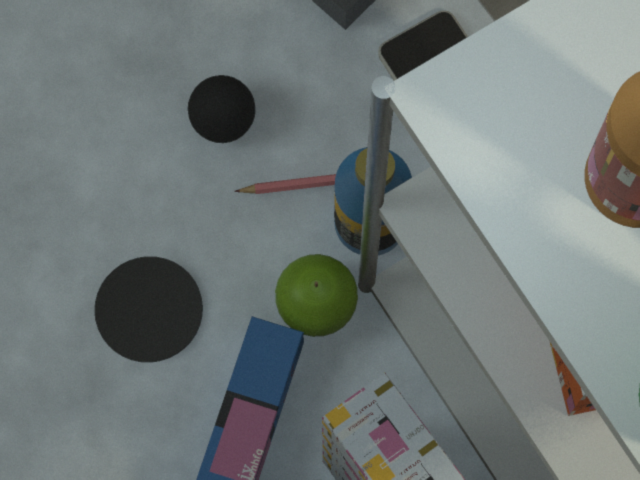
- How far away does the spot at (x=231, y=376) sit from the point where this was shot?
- 1.41 metres
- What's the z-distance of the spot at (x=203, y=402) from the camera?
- 1.45 metres
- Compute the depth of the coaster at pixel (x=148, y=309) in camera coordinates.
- 1.47 metres
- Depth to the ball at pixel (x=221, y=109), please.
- 1.46 metres
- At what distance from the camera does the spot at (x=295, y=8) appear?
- 1.54 metres
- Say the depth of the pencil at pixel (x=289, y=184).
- 1.49 metres
